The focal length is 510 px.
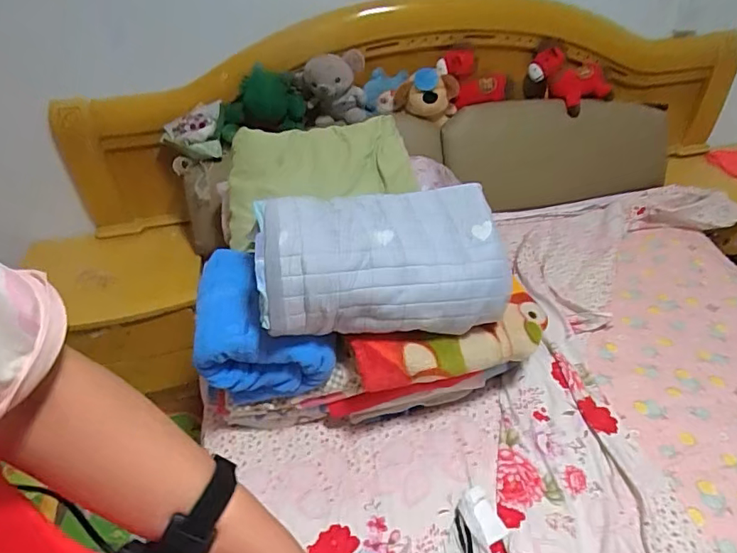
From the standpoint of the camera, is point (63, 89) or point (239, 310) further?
point (63, 89)

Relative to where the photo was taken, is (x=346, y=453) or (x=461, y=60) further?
(x=461, y=60)

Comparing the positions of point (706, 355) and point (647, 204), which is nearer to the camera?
point (706, 355)

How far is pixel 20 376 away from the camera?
0.32m

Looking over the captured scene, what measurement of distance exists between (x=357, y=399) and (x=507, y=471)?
0.32 meters

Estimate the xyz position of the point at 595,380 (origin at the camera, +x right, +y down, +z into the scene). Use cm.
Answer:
(50.1, 23.0, 113.2)

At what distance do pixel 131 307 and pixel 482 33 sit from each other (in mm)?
1263

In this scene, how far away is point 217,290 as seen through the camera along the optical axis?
1.00 meters

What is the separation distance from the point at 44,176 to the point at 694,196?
6.554ft

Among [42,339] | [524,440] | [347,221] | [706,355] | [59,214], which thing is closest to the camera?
[42,339]

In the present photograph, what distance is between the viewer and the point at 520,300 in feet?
3.47

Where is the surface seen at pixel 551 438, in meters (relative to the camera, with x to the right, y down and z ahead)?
(0.362, 0.322, 1.021)

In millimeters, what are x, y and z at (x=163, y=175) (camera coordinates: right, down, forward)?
(-577, -285, 1452)

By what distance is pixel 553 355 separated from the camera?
115.5 cm

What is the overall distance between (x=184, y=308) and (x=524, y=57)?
1265 mm

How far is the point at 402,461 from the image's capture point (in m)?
1.02

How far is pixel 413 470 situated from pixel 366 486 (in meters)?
0.10

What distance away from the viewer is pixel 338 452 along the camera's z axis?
1041 millimetres

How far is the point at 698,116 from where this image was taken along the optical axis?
1.89m

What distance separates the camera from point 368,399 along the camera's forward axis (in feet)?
3.40

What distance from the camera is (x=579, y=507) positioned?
3.012ft

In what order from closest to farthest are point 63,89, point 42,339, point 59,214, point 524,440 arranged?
point 42,339
point 524,440
point 63,89
point 59,214

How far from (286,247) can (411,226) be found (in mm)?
234
